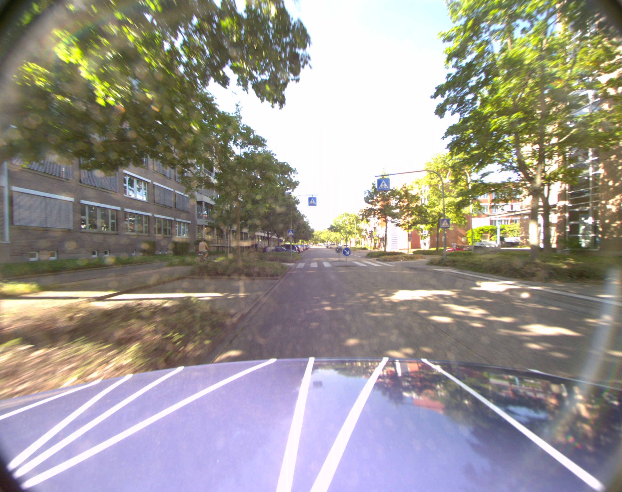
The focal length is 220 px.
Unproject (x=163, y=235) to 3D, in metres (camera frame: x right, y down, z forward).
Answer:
(-17.34, -1.48, 25.39)

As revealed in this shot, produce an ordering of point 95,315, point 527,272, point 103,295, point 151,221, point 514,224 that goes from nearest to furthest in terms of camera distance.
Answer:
point 95,315
point 103,295
point 527,272
point 151,221
point 514,224

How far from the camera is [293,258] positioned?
21.4 metres

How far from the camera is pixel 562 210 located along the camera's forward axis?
51.8 ft

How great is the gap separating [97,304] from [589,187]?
26038mm

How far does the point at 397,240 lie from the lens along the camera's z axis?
48.6 meters

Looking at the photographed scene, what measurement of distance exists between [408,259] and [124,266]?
2078 centimetres

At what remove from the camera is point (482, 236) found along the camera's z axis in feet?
164

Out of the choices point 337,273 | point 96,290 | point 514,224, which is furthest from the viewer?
point 514,224

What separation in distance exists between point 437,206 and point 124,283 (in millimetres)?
26030

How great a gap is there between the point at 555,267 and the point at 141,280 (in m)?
16.0

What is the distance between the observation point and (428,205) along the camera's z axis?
24396mm

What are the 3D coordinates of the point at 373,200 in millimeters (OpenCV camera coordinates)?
(7047, -5514, 25225)

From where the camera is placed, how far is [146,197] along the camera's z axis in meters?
23.1

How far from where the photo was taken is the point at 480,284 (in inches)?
313

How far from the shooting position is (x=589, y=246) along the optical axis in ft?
47.2

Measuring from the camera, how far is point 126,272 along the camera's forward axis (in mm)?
11382

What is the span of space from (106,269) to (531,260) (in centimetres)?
2028

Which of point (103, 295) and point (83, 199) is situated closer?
point (103, 295)

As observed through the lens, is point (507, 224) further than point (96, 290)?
Yes

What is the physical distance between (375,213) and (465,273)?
18.9 meters

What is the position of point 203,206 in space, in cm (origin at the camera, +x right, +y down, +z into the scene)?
(-1631, -630, 3280)
